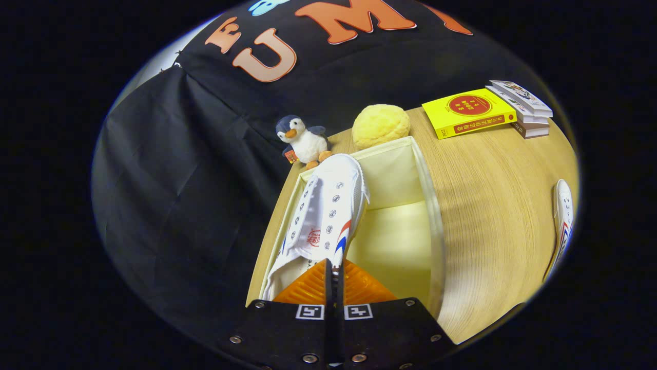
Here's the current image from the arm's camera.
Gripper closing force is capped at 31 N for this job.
Input: Tell me how far into the scene the penguin plush at x=303, y=141 sits, measured from the camera. Reply in plain English.
Output: I'd estimate 52.0 cm.
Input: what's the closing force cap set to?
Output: The closing force cap is 31 N.
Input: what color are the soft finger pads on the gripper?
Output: orange
Input: What's the distance to the round yellow plush at x=381, y=126 from the camera position? Reply in plain English.
Output: Depth: 36.0 cm.
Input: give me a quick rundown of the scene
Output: A gripper is over a cream bin on a wood-grain table, with a white shoe in front of it. Two soft toys and some books sit further back, and another shoe is at the right edge. Behind the table is a black backdrop with big letters on it.
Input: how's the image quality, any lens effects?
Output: It's a fisheye view with strong curved distortion and black corners, but the main objects are clear enough to make out.
